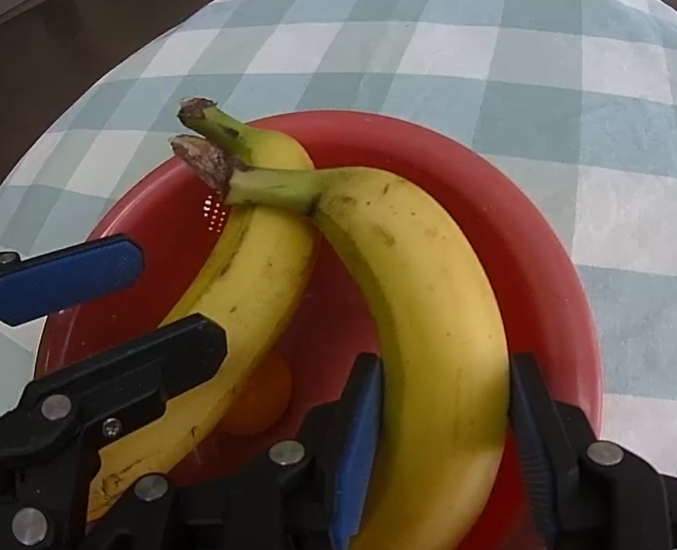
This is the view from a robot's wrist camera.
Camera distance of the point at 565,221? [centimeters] It's about 18 cm away.
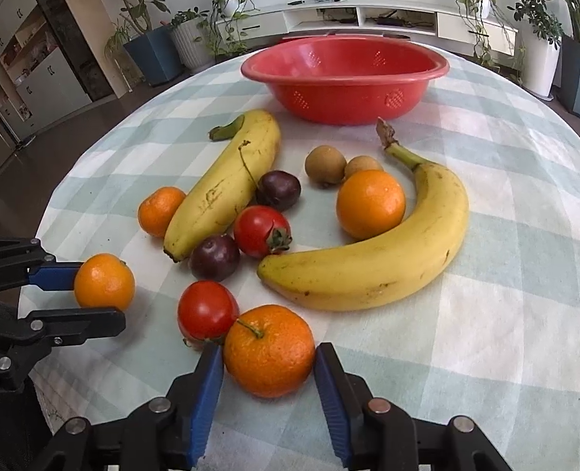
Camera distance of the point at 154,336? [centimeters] It's about 15 cm away.
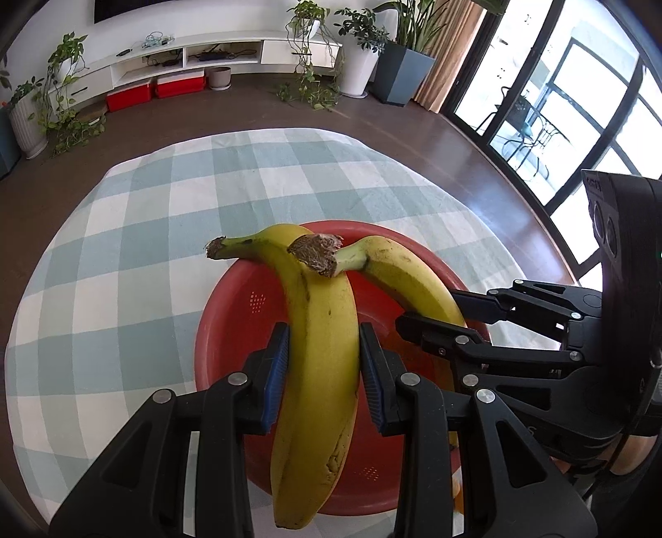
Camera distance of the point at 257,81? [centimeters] It's about 152 cm away.
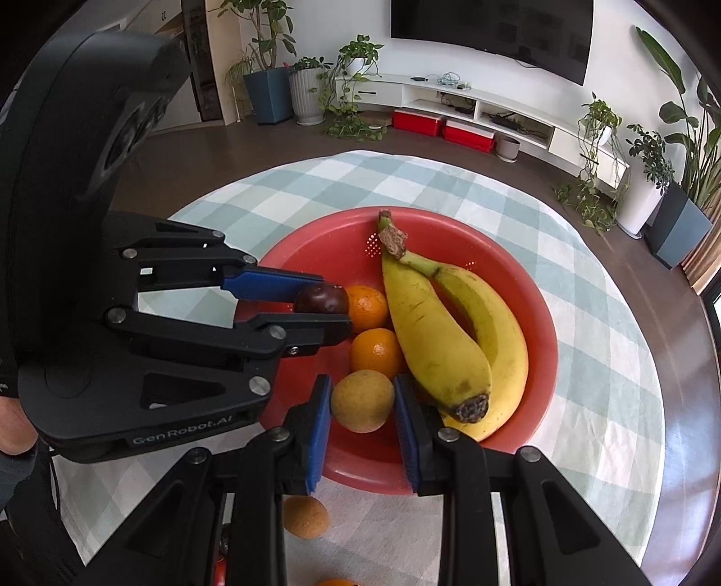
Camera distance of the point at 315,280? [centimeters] It's about 15 cm away.
